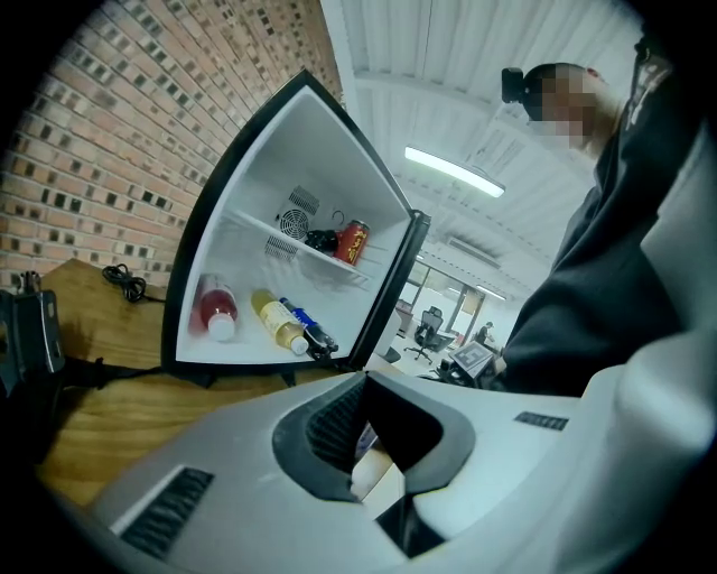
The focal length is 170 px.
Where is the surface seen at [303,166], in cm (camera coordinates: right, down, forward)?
(-15.0, -29.9, 36.7)

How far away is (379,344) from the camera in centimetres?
50.2

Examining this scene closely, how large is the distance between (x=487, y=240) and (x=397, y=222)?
3.885m

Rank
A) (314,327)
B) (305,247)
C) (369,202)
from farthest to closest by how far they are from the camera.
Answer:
(369,202) > (314,327) > (305,247)

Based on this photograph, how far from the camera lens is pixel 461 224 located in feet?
10.420

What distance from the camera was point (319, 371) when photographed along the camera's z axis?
42.2 cm

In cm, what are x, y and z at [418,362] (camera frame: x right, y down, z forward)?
(114.0, 160.3, 316.6)

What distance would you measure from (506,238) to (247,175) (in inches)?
152.79

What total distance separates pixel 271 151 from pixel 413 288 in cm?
464.5

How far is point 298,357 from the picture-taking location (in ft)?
1.122

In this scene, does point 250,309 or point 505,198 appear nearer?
point 250,309

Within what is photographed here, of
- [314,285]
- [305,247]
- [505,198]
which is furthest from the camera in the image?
[505,198]

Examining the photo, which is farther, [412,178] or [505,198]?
[412,178]

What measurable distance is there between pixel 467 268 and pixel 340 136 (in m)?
4.841

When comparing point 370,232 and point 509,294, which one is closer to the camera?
point 370,232

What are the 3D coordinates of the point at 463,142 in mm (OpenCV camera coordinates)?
(1226, -1716, 1517)

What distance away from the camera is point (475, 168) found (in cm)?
148.8

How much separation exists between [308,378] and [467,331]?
5039mm

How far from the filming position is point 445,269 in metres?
4.370

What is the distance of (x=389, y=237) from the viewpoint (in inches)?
19.01

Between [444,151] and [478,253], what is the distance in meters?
2.734

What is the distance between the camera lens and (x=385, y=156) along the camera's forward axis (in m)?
2.408

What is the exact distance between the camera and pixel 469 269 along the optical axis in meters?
4.121
